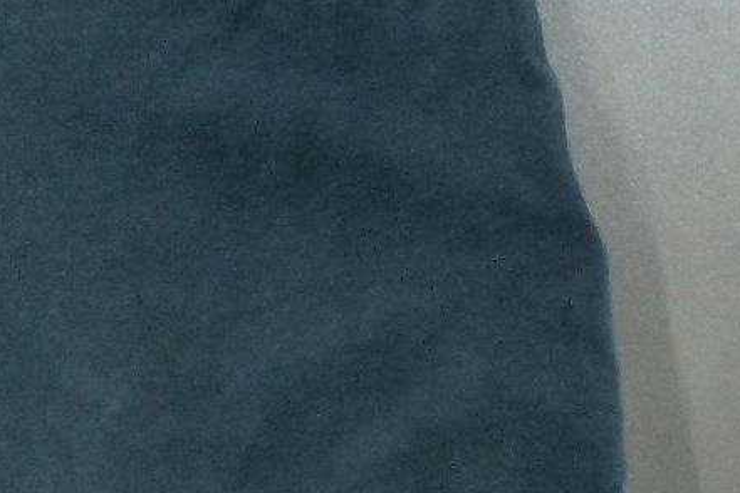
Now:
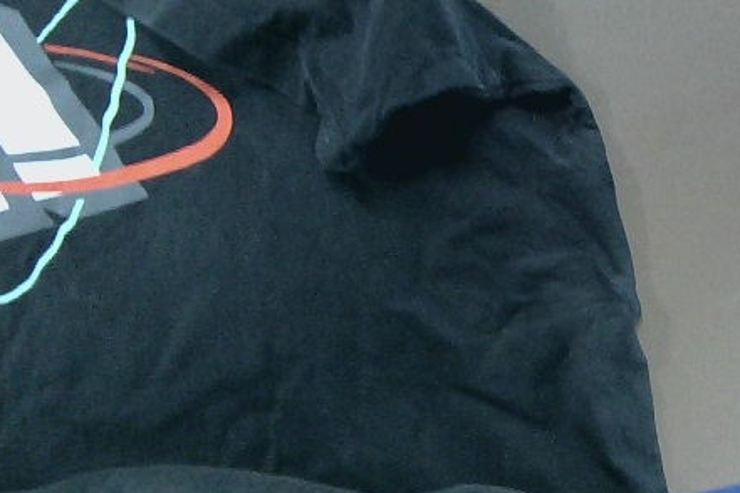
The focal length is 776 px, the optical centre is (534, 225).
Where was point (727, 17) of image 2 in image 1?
out of view
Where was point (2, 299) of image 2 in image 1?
out of view
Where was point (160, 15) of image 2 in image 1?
out of view
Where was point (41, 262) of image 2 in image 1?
out of view
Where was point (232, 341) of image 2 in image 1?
out of view
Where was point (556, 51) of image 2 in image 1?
out of view
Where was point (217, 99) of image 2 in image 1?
out of view
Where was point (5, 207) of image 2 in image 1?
out of view
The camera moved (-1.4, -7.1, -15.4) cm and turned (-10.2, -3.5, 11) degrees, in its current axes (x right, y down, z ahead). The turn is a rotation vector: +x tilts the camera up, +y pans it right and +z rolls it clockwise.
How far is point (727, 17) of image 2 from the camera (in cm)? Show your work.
In image 1: out of view, so can't triangulate
Depth by eye ≈ 32.2 cm
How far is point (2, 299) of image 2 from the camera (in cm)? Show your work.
In image 1: out of view, so can't triangulate
Depth by eye ≈ 36.7 cm
